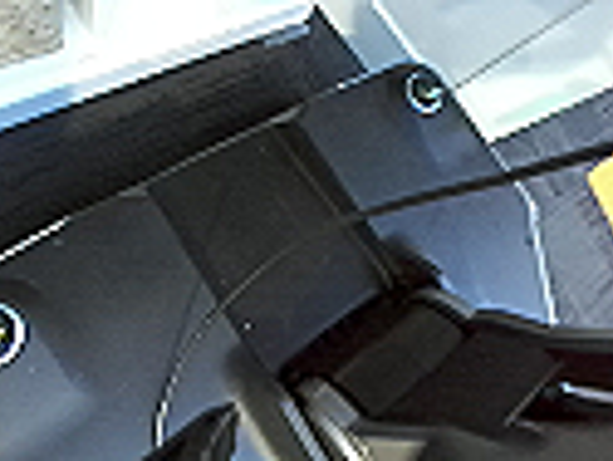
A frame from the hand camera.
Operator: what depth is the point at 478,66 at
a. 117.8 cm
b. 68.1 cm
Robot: b
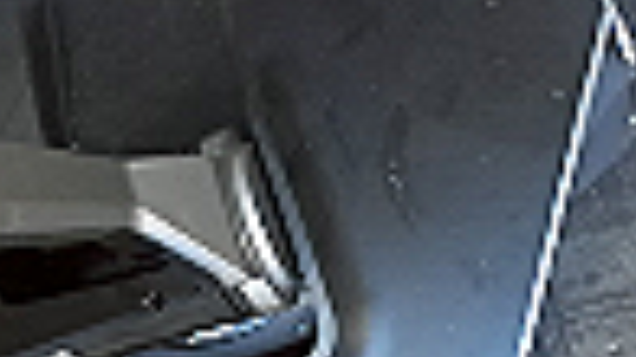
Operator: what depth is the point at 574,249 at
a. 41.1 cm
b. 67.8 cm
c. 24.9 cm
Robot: b
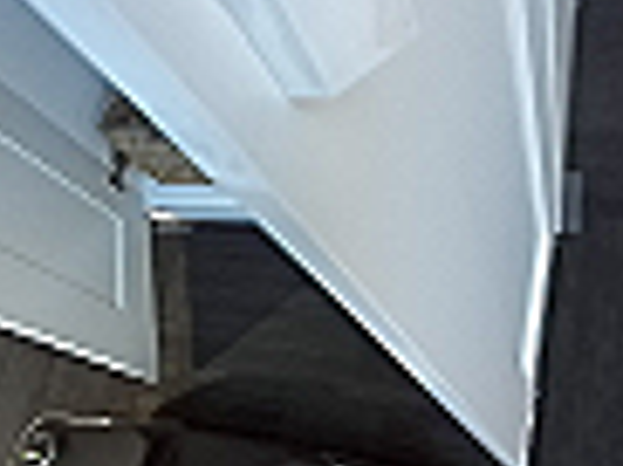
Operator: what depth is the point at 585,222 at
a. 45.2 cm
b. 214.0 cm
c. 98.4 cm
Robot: c
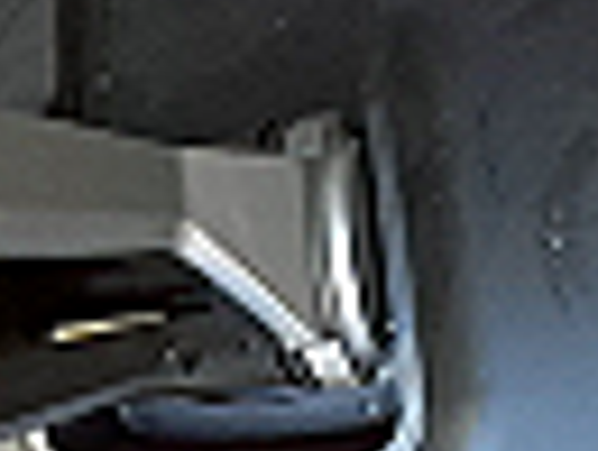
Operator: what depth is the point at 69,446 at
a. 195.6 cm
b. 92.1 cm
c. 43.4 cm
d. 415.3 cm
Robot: c
